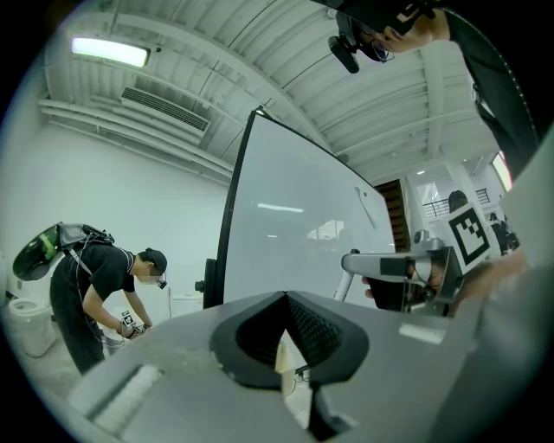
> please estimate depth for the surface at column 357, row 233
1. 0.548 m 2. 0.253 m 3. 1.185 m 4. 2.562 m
1. 0.548 m
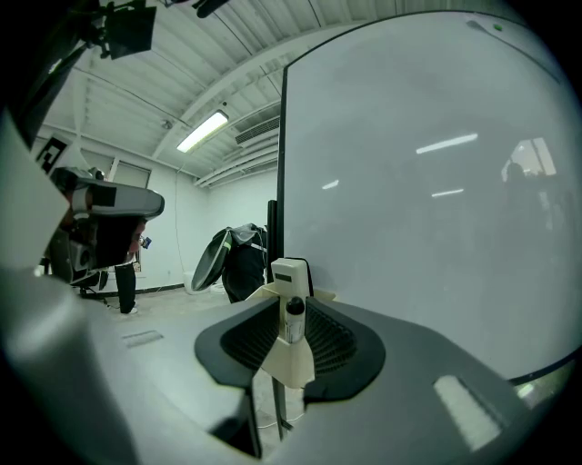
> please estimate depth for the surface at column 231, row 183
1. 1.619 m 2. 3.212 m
2. 3.212 m
